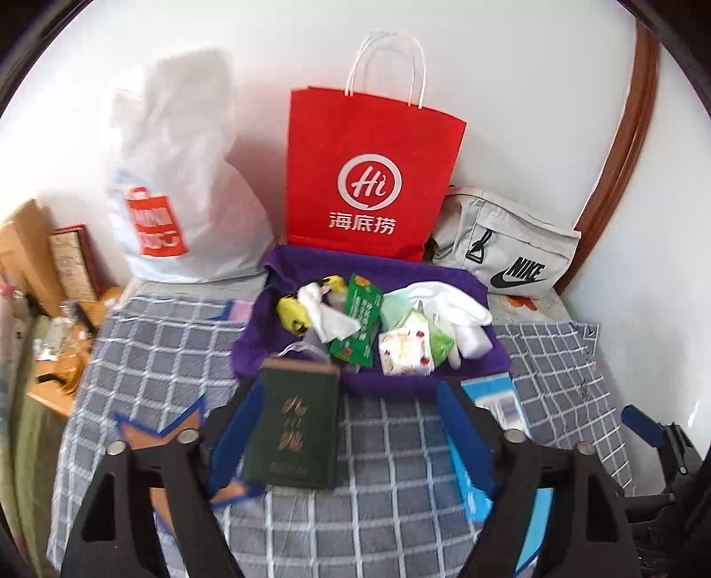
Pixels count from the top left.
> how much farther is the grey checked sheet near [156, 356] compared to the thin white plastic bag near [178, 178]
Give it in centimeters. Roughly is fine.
6 cm
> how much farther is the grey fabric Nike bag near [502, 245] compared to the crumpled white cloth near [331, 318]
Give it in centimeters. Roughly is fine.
9 cm
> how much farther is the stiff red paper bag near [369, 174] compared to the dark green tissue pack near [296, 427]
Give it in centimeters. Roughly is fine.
12 cm
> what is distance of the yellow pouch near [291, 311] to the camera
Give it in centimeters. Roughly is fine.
34 cm
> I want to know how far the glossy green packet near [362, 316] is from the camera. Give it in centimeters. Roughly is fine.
36 cm
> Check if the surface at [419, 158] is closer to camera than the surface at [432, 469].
No
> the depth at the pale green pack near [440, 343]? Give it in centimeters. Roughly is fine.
33 cm
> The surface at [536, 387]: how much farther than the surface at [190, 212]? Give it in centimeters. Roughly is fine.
9 cm
